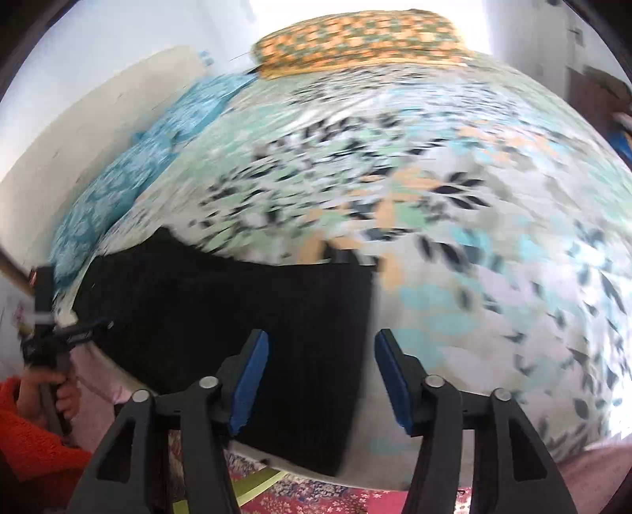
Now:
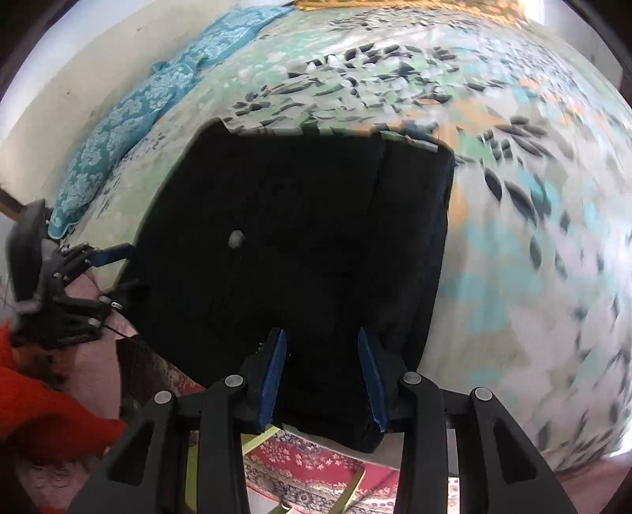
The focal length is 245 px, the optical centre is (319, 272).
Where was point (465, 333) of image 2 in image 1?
hidden
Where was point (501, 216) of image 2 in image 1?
[432, 274]
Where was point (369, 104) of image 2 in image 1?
[324, 187]
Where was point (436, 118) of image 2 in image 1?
[378, 194]
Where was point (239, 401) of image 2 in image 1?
on the gripper
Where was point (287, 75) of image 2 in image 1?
[253, 157]
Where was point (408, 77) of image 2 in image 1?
[356, 154]
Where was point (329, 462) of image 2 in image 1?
[330, 509]
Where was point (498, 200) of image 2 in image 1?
[429, 260]
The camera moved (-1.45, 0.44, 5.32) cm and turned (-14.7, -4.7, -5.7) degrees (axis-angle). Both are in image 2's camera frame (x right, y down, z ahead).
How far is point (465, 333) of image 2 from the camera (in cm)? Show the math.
Same point in image 1: hidden, so can't triangulate
Estimated depth ~ 12.7 cm
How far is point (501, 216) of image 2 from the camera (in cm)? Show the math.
Same point in image 1: (432, 274)
Lens distortion: too large to triangulate
Estimated depth ~ 14.7 cm
